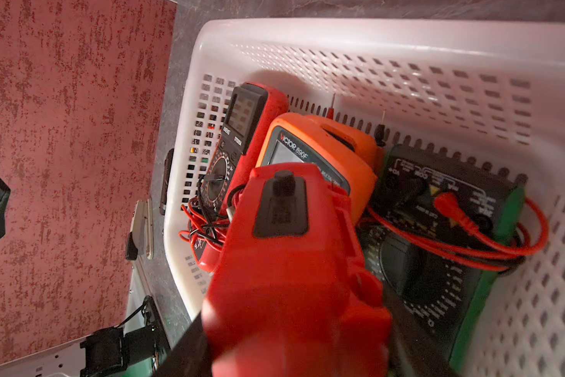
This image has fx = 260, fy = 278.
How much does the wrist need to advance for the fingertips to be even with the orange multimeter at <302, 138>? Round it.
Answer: About 10 cm.
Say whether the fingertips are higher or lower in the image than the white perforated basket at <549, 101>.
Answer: Lower.
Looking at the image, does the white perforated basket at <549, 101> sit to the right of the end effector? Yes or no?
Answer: Yes
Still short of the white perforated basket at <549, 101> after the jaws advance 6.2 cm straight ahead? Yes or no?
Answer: No
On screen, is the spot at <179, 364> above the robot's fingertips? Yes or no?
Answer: No.
